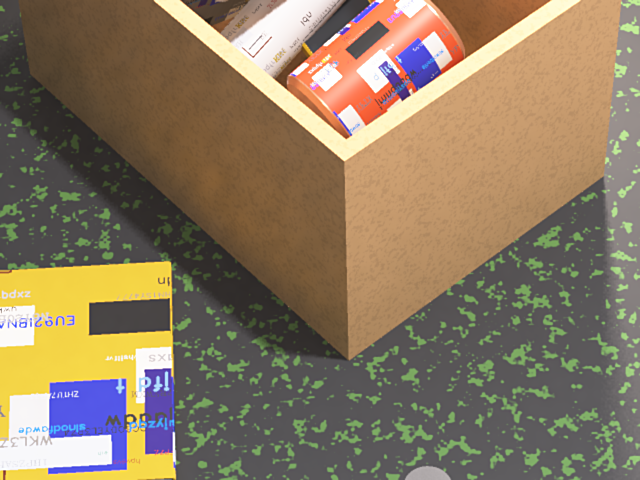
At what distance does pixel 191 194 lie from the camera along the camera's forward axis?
1.895m

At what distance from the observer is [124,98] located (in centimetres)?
189.5

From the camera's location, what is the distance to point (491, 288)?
1873mm

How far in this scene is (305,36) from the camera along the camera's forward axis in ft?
6.222

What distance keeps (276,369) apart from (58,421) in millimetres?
161

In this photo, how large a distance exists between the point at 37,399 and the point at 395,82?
33.9 centimetres

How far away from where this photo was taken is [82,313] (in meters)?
1.855

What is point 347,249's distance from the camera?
1736 millimetres

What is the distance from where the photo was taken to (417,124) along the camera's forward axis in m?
1.700

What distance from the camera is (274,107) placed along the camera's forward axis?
5.584 feet

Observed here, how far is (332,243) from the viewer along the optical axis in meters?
1.747

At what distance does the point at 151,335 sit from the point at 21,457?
13.6cm

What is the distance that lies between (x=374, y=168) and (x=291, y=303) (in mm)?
197

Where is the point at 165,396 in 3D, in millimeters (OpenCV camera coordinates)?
(-110, 111, 1806)

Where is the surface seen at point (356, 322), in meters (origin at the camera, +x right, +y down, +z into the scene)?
(0.026, 0.059, 1.807)

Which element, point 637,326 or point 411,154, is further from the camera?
point 637,326

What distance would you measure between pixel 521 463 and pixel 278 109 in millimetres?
305

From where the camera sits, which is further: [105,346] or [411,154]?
[105,346]

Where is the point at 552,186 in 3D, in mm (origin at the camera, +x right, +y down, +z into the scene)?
(173, -40, 1890)

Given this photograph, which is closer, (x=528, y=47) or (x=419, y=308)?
(x=528, y=47)

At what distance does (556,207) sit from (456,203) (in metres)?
0.139
